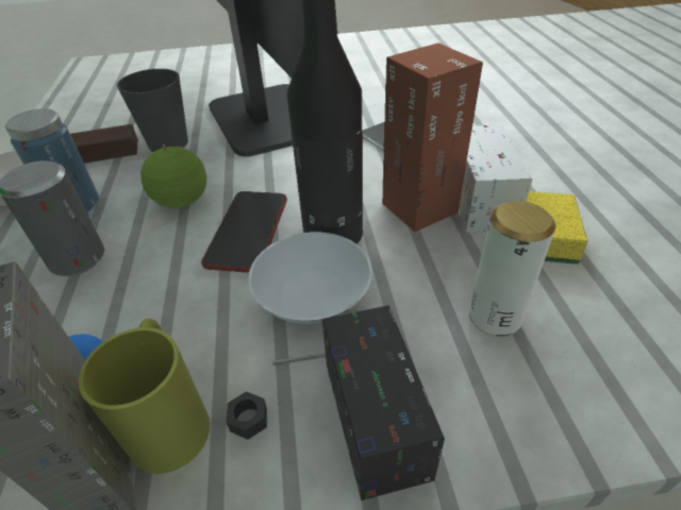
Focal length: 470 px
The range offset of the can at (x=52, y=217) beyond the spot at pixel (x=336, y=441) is ten centimetres.
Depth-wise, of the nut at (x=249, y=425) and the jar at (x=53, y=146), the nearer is the nut.
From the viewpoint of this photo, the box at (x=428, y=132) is fifty centimetres away.
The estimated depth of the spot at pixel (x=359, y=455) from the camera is thirty-two centimetres.
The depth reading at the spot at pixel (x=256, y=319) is fifty centimetres.
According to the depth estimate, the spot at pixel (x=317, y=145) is forty-eight centimetres from the camera.
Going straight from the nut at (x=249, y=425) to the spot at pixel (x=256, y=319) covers thirteen centimetres.
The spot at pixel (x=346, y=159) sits forty-nine centimetres from the camera.
